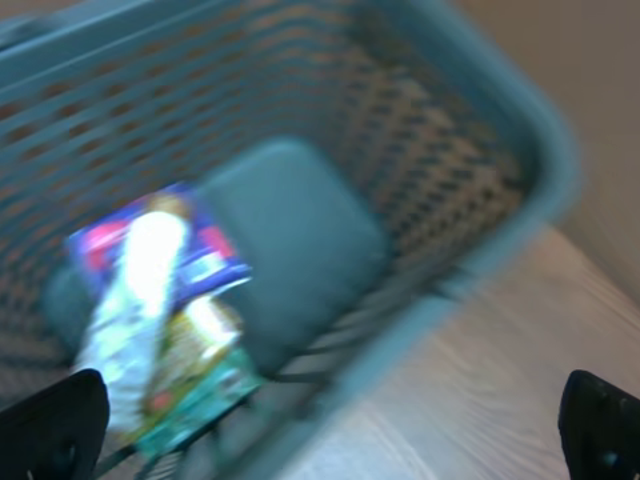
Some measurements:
1. In the left-right direction, how far is the purple packet from the fingers?
[A] left: 11.4 cm
[B] right: 11.4 cm
[A]
2. Give the depth of the purple packet relative to the camera.
[A] 91.1 cm
[B] 19.9 cm
[C] 42.6 cm
[D] 9.3 cm
[C]
